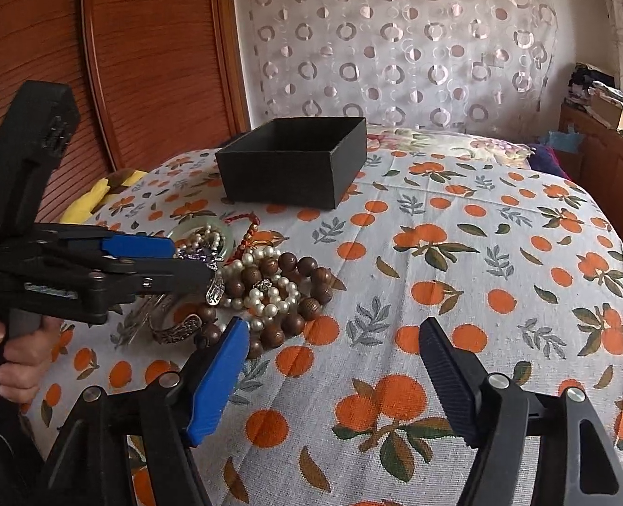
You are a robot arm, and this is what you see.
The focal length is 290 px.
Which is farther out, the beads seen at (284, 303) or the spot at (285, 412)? beads seen at (284, 303)
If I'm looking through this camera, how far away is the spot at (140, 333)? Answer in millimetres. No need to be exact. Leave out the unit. 177
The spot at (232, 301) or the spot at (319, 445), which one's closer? spot at (319, 445)
